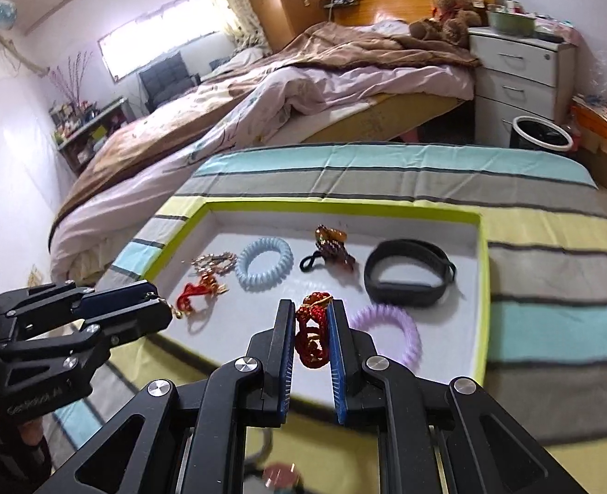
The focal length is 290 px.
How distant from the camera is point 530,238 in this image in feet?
0.604

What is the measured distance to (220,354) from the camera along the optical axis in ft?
0.657

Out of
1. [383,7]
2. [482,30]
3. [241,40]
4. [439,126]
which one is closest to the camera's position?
[482,30]

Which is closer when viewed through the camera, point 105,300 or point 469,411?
point 469,411

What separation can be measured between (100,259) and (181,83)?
7.137ft

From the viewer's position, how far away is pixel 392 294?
0.181 metres

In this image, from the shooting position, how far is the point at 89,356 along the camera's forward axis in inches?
3.83

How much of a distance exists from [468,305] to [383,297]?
0.061 metres

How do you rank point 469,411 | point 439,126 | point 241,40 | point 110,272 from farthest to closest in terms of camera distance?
point 241,40 > point 439,126 > point 110,272 > point 469,411

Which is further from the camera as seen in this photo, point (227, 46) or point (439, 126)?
point (227, 46)

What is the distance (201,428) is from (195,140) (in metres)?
0.888

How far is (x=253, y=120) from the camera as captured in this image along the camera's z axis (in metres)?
0.681

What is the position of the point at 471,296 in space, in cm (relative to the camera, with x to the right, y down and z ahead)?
(11.8, 3.5, 17.3)

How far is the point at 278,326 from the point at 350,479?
0.110 m

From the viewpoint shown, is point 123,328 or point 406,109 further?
point 406,109

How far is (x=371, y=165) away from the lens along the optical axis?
317 millimetres

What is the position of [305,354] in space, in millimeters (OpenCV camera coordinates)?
(1, 49, 123)

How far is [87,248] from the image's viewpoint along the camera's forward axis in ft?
2.010

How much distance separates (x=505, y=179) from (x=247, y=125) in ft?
2.014

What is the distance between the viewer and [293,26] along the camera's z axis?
1.790 meters

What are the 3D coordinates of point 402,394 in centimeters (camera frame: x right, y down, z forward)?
(2.6, 4.0, 6.5)

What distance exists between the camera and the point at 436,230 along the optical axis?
0.205 metres

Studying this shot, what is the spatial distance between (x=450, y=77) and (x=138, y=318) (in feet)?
3.736
